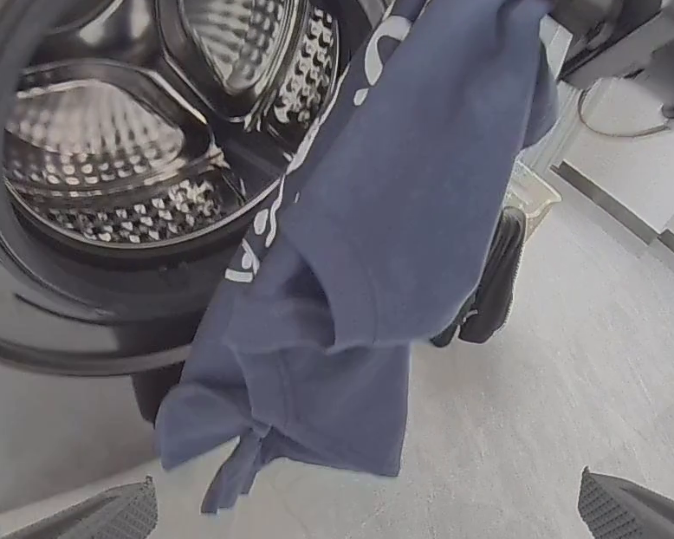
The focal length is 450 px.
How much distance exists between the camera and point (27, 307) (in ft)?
0.96

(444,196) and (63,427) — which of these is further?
(63,427)

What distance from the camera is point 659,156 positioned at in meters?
1.95

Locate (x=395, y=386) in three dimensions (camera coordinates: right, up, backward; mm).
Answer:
(38, -77, -289)

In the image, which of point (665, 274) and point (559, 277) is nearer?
point (559, 277)

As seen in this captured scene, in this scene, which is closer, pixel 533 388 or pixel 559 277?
pixel 533 388

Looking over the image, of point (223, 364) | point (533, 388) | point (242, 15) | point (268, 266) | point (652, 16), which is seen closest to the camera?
point (652, 16)

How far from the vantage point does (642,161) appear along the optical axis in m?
2.02

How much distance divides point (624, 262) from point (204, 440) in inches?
79.65

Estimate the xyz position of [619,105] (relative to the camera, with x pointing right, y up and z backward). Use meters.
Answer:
(1.478, 0.861, -2.017)

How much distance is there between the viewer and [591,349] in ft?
3.82

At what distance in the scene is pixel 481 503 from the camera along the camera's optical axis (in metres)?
0.68

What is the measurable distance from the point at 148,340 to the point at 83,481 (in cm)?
26.0

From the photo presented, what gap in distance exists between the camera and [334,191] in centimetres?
20.5

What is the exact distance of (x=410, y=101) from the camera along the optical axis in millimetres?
191

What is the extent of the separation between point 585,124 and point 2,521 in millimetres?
2638

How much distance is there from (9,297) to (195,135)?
40.6 centimetres

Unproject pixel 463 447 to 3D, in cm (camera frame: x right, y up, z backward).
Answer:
(22.6, -32.5, -76.7)

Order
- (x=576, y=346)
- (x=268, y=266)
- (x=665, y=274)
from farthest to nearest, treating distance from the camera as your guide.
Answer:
(x=665, y=274)
(x=576, y=346)
(x=268, y=266)

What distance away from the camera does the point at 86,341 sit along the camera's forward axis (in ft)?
1.14

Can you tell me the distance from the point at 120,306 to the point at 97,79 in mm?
305

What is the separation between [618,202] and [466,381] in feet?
6.19

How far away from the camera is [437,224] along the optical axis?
0.21 m
